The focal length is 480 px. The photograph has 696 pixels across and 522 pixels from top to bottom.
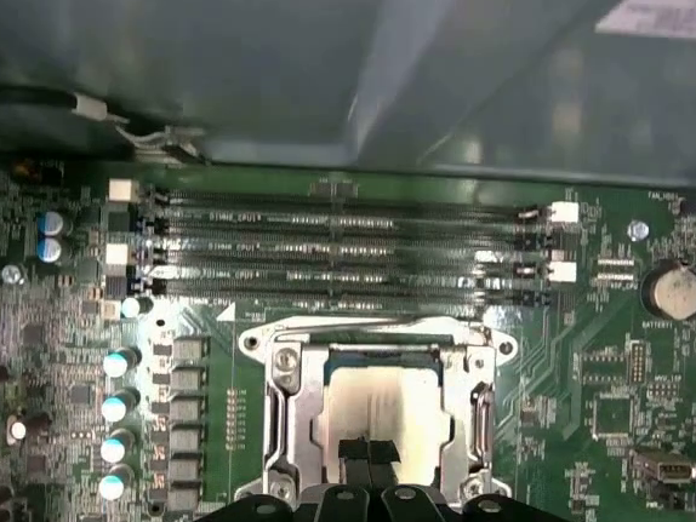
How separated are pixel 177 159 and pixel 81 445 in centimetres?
10.7

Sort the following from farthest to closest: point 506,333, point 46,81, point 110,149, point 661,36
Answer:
point 506,333 > point 110,149 > point 46,81 > point 661,36

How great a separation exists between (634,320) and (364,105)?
0.469 feet

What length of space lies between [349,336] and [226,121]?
0.084 metres

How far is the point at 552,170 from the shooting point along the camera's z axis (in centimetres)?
17.6

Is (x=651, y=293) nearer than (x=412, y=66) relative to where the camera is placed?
No

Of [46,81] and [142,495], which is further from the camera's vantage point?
[142,495]

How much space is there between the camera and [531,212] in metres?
0.178

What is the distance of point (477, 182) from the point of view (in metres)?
0.182

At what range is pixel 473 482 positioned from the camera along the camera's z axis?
174mm

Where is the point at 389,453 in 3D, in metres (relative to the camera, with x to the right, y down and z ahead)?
(0.013, 0.061, 0.151)

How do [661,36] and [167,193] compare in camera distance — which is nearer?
[661,36]

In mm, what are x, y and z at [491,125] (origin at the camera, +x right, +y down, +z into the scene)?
(38, -36, 130)

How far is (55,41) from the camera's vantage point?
0.314ft

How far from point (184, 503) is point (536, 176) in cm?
17.3

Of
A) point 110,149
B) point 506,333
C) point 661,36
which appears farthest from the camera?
point 506,333

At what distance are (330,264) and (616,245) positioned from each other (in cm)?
11.3

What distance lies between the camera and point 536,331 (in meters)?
0.185

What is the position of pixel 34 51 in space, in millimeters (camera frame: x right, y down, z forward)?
(-66, -44, 100)

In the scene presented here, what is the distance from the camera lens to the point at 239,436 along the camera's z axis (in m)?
0.171

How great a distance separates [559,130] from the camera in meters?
0.133

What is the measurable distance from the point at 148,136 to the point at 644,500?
0.229 m

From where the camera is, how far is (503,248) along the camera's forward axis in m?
0.181
